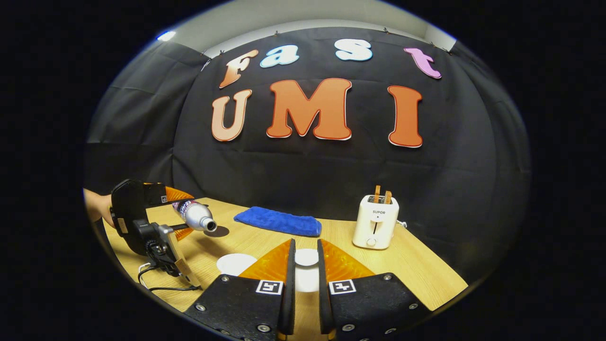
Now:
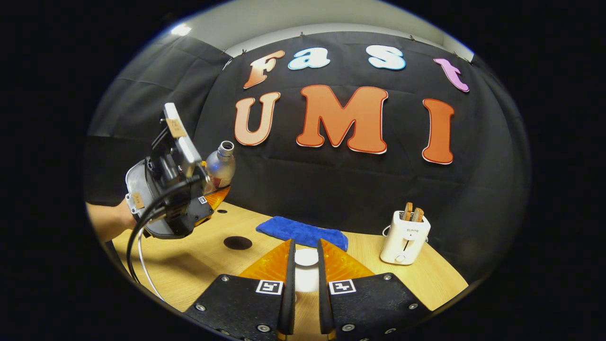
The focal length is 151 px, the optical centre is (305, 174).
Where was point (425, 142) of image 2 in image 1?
[391, 127]
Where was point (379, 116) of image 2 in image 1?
[343, 105]
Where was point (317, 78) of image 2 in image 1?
[286, 74]
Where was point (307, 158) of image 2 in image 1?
[278, 149]
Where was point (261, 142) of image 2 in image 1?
[235, 137]
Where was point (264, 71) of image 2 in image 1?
[238, 70]
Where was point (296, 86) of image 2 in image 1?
[266, 83]
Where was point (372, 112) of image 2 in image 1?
[336, 101]
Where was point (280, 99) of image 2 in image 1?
[252, 96]
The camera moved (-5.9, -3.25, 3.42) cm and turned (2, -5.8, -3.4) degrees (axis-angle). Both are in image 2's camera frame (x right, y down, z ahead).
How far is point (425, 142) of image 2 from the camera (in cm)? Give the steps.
Match in image 1: (391, 127)
Lens distortion: too large to triangulate
Depth ~ 41.6 cm
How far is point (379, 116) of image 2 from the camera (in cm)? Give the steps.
Match in image 1: (343, 105)
Lens distortion: too large to triangulate
Depth ~ 49.1 cm
